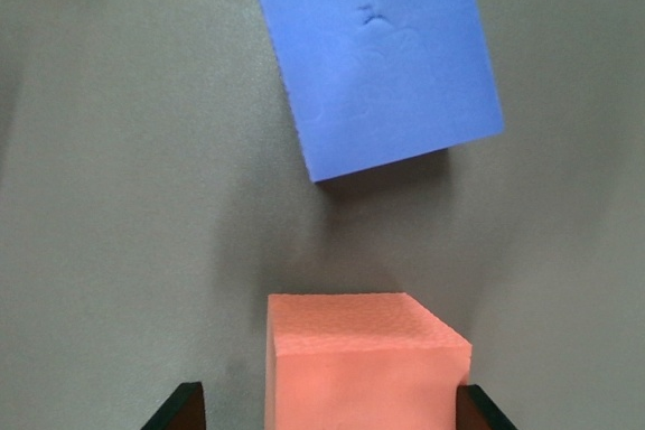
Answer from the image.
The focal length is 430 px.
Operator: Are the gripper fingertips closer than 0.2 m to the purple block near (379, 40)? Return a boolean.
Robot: True
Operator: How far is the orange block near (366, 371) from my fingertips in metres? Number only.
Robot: 0.038
